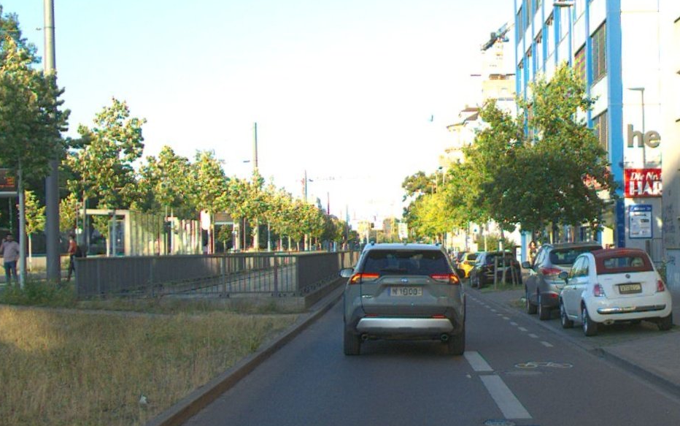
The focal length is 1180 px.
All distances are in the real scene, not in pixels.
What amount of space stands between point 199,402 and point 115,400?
2.68 ft

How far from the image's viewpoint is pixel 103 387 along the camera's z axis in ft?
41.9

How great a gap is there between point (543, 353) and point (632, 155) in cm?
2697

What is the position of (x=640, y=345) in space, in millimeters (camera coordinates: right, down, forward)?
(4445, 1885, 17111)

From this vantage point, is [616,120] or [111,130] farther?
[616,120]

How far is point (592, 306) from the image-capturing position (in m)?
20.9

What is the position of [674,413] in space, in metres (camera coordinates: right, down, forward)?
(3.13, 1.80, 10.74)

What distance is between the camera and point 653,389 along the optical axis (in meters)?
12.8

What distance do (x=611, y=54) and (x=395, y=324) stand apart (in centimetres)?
2916

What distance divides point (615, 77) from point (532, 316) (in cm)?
1848

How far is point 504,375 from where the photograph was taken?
14.5 meters

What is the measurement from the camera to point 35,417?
10930 millimetres

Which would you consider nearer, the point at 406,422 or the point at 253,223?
the point at 406,422

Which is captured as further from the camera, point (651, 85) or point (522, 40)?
point (522, 40)

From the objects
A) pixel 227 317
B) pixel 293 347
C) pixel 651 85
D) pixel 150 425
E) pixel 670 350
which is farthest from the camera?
pixel 651 85

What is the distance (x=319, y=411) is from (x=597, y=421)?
2.79 metres

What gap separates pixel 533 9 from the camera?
69.4m

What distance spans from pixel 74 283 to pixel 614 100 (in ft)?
67.8

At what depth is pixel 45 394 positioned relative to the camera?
39.1 ft

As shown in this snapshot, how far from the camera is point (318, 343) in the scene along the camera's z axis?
2022cm

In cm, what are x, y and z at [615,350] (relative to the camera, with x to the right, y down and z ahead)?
(398, 190, 1674)

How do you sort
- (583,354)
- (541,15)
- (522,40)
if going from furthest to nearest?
1. (522,40)
2. (541,15)
3. (583,354)

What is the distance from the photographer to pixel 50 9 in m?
34.2
